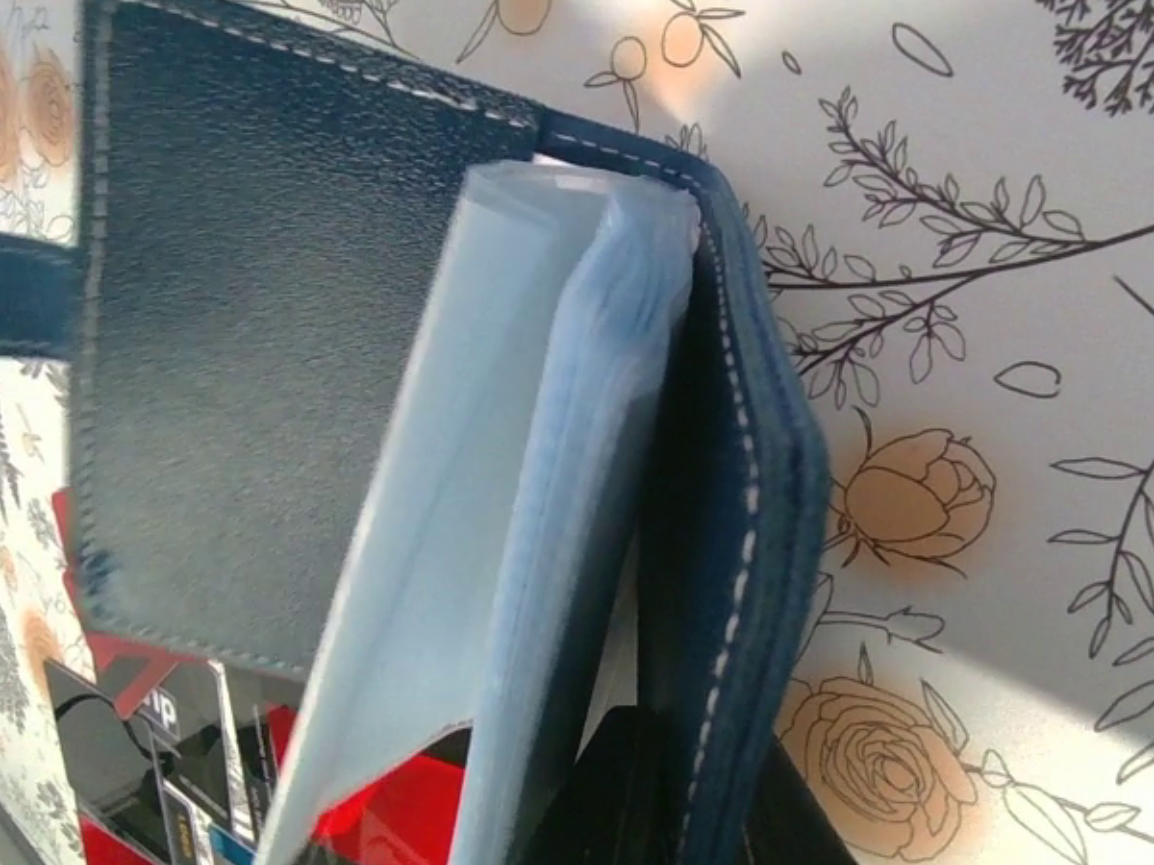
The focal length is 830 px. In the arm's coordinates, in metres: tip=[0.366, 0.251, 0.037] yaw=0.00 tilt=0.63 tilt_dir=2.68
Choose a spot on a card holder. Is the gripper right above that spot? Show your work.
Card holder: at (285, 147)
Spot straight below the gripper: (800, 663)
Gap right in the image ~ -0.055 m
Gap up in the image ~ 0.071 m
Image right, in the arm's axes = (cos(yaw), sin(yaw)) = (cos(0.00), sin(0.00)) = (1.000, 0.000)
Image up, in the arm's axes = (-sin(yaw), cos(yaw)) = (0.000, 1.000)
Move = gap right * image right + gap up * image up = -0.055 * (1.000, 0.000) + 0.071 * (0.000, 1.000) = (-0.055, 0.071) m
Goal = tip + move = (0.366, 0.251) + (-0.055, 0.071) = (0.311, 0.322) m
Length of the move = sqrt((-0.055)**2 + 0.071**2) = 0.090 m
Lined up (within 0.02 m)? 0.090 >= 0.02, so no
